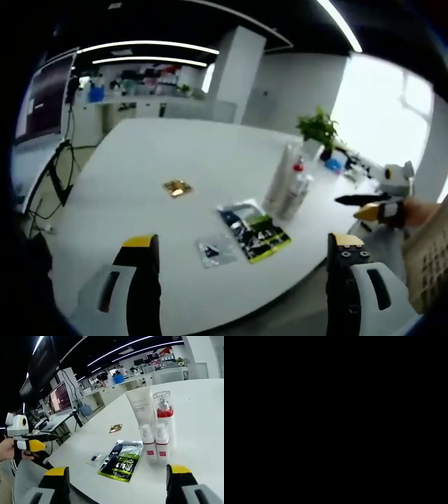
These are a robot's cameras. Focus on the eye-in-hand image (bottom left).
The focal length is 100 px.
**The bottles at (157, 434) nearer to the lens than the surface at (144, 352)?
Options: Yes | No**
Yes

**The monitor at (61, 396) nearer to the lens than the surface at (166, 357)?
Options: No | Yes**
Yes

**The surface at (153, 503) nearer to the lens than the surface at (81, 425)?
Options: No | Yes**
Yes

**The surface at (85, 437) nearer to the lens than the surface at (163, 411)?
Options: No | Yes**
No

